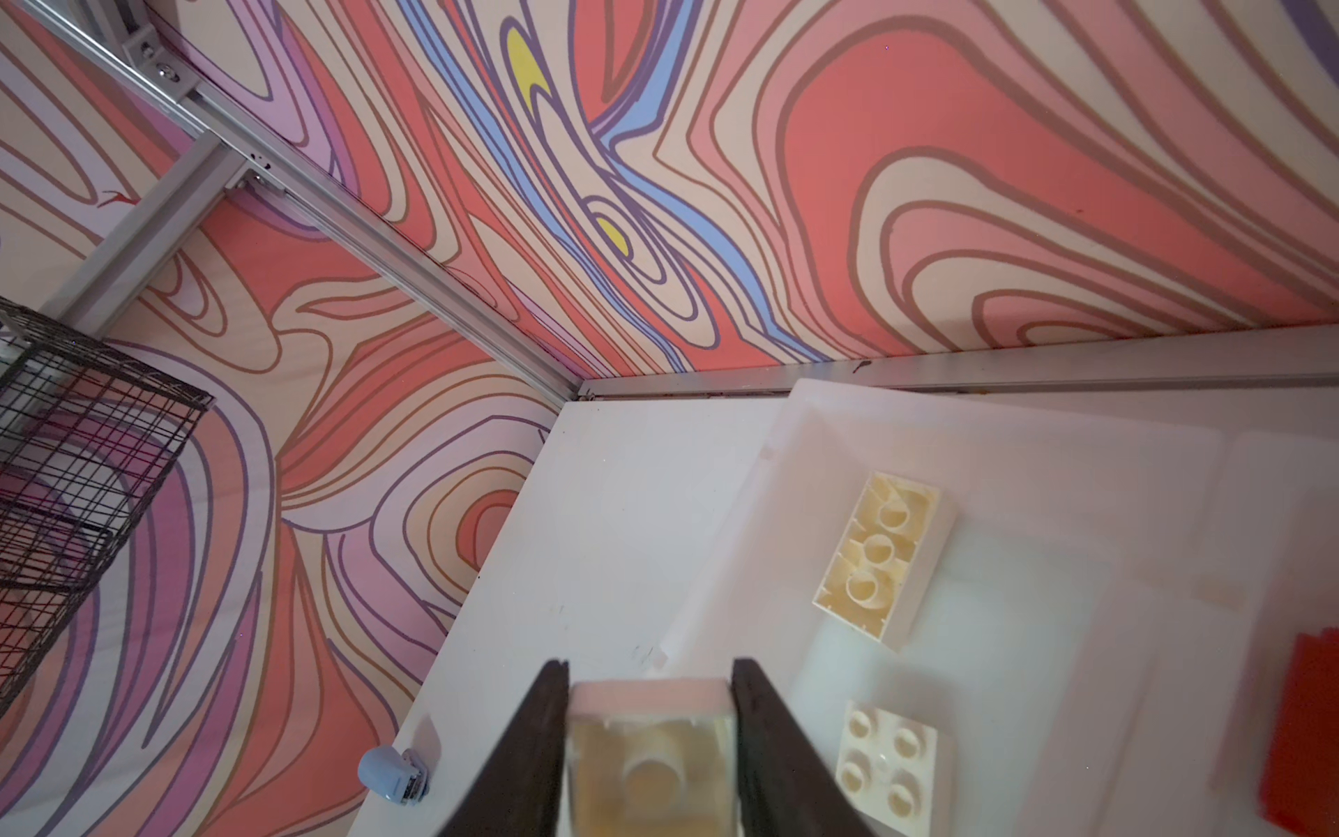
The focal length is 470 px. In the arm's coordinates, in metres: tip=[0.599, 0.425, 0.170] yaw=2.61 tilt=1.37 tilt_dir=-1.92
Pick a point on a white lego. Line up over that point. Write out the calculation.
White lego: at (649, 752)
Where the gripper would land: (649, 685)
Error right in the image ~ 0.005 m
Error up in the image ~ -0.013 m
Image right, in the arm's axes = (cos(yaw), sin(yaw)) = (cos(2.61), sin(2.61)) = (-0.862, 0.507)
Image up, in the arm's axes = (-sin(yaw), cos(yaw)) = (-0.507, -0.862)
Move = error right * image right + error up * image up = 0.005 * (-0.862, 0.507) + (-0.013) * (-0.507, -0.862) = (0.002, 0.014) m
Goal = tip + move = (0.599, 0.425) + (0.002, 0.014) = (0.601, 0.439) m
Length of the move = sqrt(0.002**2 + 0.014**2) = 0.014 m
Lined up before moving (within 0.02 m)? 0.014 < 0.02, so yes
